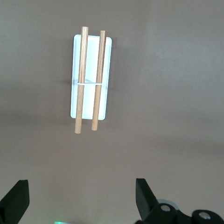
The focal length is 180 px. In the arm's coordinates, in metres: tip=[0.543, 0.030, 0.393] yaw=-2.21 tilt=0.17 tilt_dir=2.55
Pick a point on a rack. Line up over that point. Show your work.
Rack: at (90, 99)
Going straight down, the gripper lands at: (89, 103)
Error right in the image ≈ 0.001 m
Error up in the image ≈ 0.010 m
Image right, in the arm's axes = (cos(yaw), sin(yaw)) = (cos(-2.21), sin(-2.21)) = (-0.597, -0.803)
Image up, in the arm's axes = (-sin(yaw), cos(yaw)) = (0.803, -0.597)
Move = error right · image right + error up · image up = 0.001 · (-0.597, -0.803) + 0.010 · (0.803, -0.597) = (0.007, -0.007) m
New position = tip + move = (0.543, 0.030) + (0.007, -0.007) = (0.550, 0.023) m
Distance to move = √(0.007² + (-0.007)²) = 0.010 m
Lined up before the move (within 0.02 m)? 0.010 < 0.02, so yes
